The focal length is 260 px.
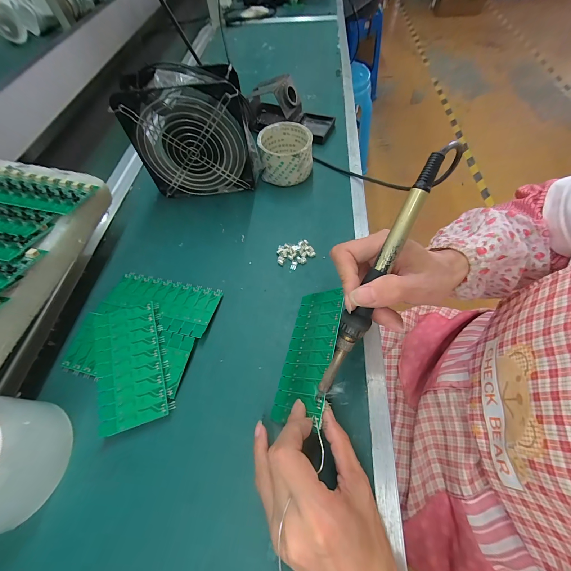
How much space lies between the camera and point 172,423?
10.08 inches

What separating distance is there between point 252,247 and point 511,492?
36.1cm

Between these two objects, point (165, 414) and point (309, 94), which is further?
point (309, 94)

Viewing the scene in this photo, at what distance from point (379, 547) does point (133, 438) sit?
0.224 m

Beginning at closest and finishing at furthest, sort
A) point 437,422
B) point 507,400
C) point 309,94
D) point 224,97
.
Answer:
point 507,400 → point 224,97 → point 437,422 → point 309,94

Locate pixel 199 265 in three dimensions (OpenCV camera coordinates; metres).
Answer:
(-0.115, -0.026, 0.352)

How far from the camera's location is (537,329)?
0.218 metres

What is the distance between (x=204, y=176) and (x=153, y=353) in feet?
0.861

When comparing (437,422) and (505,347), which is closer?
(505,347)

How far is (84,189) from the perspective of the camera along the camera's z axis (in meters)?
0.310

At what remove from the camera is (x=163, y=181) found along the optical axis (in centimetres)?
39.5

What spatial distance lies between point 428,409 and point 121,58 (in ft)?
4.075

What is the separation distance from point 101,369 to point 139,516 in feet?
0.446

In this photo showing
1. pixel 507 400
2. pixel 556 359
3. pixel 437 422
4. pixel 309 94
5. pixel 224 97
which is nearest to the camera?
pixel 556 359

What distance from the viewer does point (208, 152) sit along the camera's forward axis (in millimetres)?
359

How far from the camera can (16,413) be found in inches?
9.14

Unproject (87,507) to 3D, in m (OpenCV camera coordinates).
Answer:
(-0.172, 0.193, 0.227)

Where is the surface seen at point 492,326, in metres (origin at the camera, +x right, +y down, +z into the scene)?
(0.228, 0.045, 0.288)

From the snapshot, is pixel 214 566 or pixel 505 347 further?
pixel 505 347

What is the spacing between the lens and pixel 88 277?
35.1cm

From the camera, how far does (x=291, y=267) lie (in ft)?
1.122

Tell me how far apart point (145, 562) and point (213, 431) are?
99 mm

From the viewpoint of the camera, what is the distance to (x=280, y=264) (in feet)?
1.130
